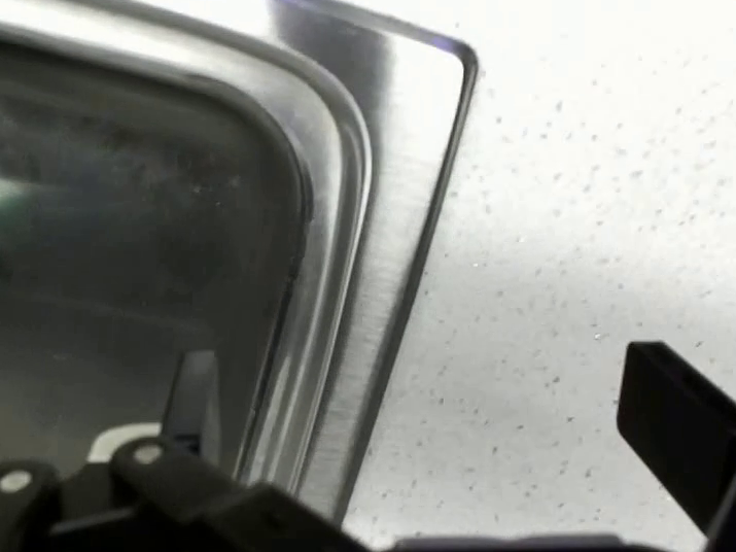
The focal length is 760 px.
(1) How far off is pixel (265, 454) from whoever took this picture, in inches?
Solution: approx. 13.0 inches
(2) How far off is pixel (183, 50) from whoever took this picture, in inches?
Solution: approx. 10.9 inches
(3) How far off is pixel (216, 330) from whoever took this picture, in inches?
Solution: approx. 17.3 inches
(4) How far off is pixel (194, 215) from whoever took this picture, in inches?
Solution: approx. 16.5 inches
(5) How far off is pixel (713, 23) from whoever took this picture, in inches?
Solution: approx. 12.4 inches
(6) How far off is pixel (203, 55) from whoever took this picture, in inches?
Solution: approx. 11.0 inches
